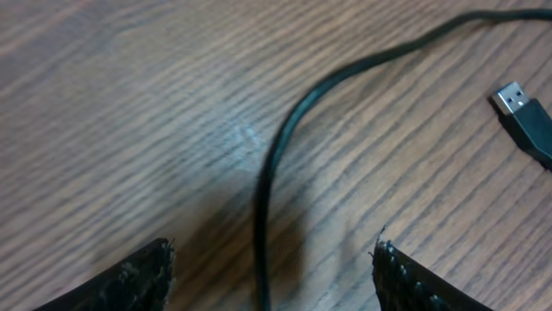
> Tell me how far into the scene the spot at (x=84, y=34) sits, measured from the camera. Use inches. Number only.
5.0
> Camera-to-spot at (x=323, y=167) range, in inches? Number only.
5.1
> the depth at the spot at (x=15, y=212), in inches? Number only.
4.4
> Where along the depth axis is the spot at (x=151, y=98), counting from the camera, in inches? Number only.
4.9
